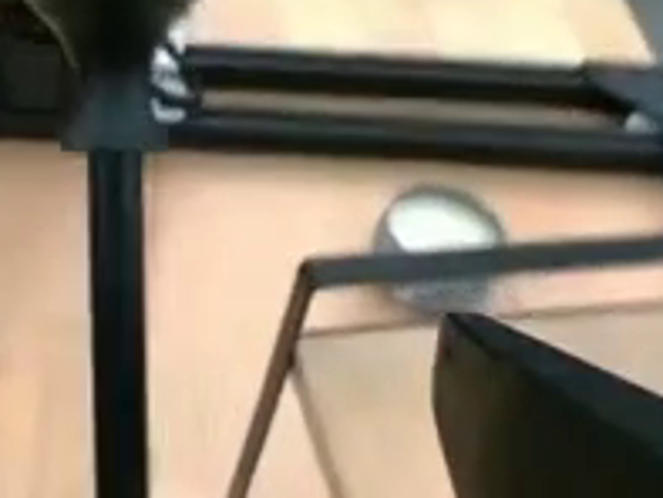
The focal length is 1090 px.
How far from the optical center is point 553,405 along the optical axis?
0.091 m

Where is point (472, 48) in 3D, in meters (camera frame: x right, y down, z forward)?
(0.084, -0.126, 0.715)

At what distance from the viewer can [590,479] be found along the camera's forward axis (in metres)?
0.087

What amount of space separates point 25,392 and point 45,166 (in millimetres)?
148

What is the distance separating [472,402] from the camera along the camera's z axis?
0.104 meters

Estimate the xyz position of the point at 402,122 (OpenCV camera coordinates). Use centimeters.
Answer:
(3.6, -7.1, 63.5)

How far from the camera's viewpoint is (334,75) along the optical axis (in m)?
0.646

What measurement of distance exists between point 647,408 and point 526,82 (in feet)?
1.971

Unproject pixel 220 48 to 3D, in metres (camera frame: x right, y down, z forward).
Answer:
(-0.066, -0.118, 0.639)

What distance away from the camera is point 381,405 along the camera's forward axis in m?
0.333

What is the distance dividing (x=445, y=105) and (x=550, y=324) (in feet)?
1.034

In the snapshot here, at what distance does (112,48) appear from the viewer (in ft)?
0.339

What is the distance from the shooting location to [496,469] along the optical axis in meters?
0.101

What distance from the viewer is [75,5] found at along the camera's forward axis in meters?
0.100

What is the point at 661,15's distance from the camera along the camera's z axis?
2.448 metres
